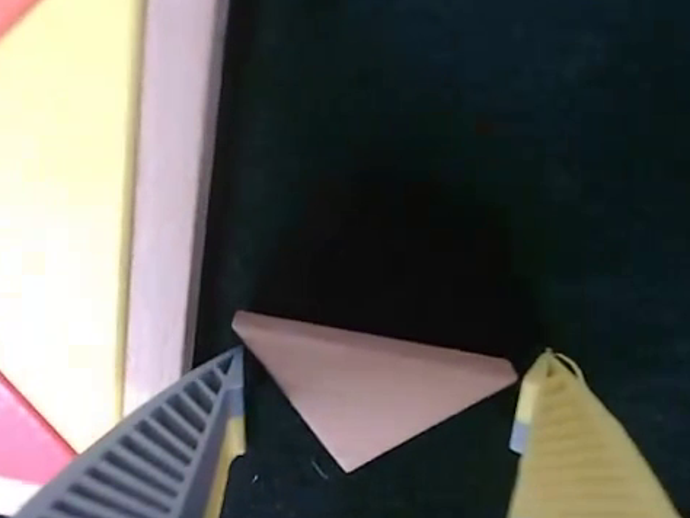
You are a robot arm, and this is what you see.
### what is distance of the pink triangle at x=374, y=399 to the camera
About 122 millimeters

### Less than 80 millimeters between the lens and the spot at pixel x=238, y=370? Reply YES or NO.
NO

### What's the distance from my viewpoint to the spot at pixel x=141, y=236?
About 115 millimeters

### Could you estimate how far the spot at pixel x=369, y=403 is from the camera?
About 122 millimeters

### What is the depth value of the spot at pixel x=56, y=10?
About 103 millimeters

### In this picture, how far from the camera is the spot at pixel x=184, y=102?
About 107 millimeters

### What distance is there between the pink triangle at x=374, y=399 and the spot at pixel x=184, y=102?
About 62 millimeters

